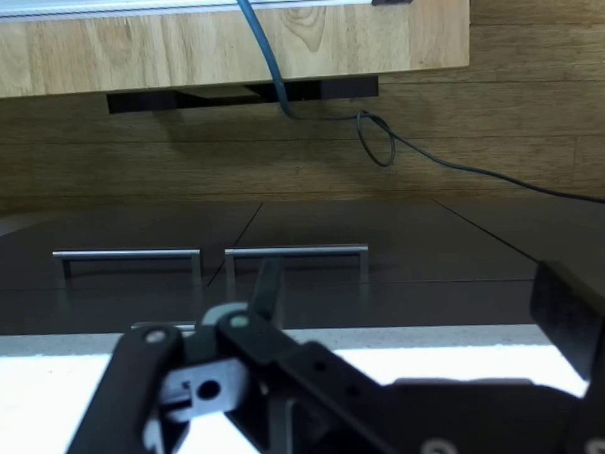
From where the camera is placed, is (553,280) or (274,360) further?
(553,280)

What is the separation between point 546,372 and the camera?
320mm

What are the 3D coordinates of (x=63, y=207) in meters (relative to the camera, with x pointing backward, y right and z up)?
(-1.256, -0.633, 0.051)

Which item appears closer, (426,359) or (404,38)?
(426,359)

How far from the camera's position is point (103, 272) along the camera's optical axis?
0.573 m

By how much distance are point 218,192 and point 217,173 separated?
4.8cm

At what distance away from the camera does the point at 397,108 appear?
3.913ft

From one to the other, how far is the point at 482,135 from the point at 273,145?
21.58 inches

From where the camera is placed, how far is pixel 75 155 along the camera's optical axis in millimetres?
1230

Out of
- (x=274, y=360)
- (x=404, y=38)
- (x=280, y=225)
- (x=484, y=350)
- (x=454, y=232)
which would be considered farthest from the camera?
(x=280, y=225)

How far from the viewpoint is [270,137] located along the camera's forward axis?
120.9 cm

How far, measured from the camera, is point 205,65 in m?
0.458

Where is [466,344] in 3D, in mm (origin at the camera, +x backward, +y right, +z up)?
(-325, 117, -84)

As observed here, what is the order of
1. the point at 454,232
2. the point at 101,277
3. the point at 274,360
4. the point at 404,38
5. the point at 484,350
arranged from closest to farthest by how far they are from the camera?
the point at 274,360 < the point at 484,350 < the point at 404,38 < the point at 101,277 < the point at 454,232

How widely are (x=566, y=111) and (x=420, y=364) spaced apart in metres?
1.121

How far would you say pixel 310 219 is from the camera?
0.855 m

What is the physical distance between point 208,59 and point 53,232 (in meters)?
0.538

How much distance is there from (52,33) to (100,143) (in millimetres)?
812

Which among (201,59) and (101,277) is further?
(101,277)

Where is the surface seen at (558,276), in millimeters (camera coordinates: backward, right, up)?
(-142, 81, -16)

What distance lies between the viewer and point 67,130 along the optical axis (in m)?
1.219

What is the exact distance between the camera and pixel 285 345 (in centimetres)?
10.7

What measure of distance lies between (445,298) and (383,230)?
0.324 metres
